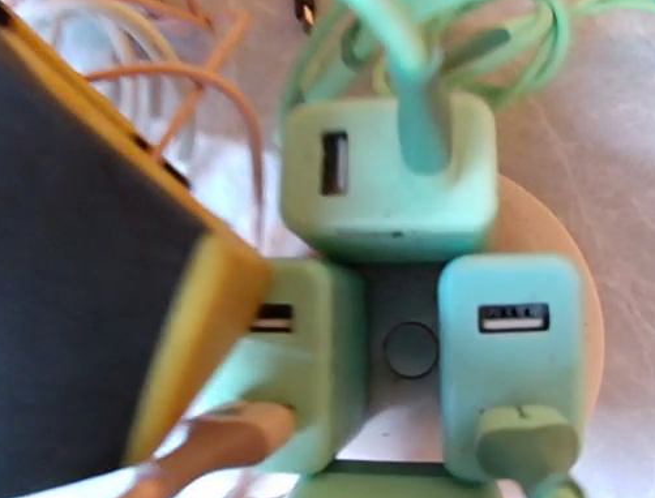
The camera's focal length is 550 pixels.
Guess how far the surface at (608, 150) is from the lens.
154 millimetres
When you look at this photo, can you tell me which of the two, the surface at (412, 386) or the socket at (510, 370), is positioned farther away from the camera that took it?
The surface at (412, 386)
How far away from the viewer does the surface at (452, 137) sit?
87 millimetres
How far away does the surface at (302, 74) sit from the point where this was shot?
177 millimetres
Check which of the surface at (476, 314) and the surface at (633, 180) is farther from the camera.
The surface at (633, 180)
